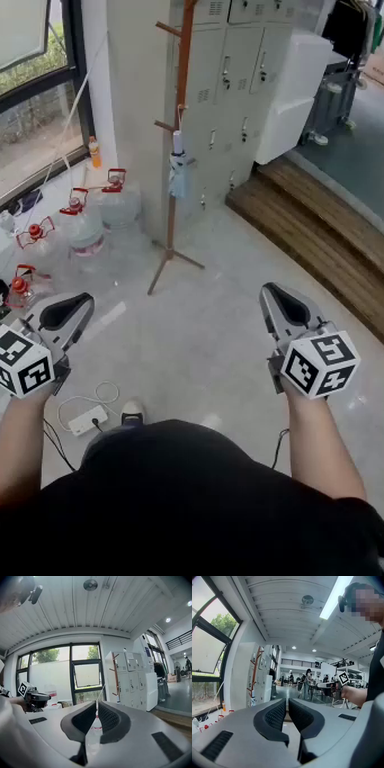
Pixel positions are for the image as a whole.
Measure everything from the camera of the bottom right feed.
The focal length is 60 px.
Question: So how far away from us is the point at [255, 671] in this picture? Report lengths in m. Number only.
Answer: 0.792

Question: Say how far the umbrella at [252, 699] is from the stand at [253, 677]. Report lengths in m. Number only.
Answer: 0.325

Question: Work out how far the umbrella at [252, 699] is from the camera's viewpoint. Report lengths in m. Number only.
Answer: 0.689

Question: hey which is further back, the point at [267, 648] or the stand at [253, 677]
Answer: point at [267, 648]

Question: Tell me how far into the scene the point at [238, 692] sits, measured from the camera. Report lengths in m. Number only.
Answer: 0.802

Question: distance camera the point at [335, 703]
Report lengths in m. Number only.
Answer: 2.051

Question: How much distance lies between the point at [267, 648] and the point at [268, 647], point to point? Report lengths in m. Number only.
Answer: 0.232

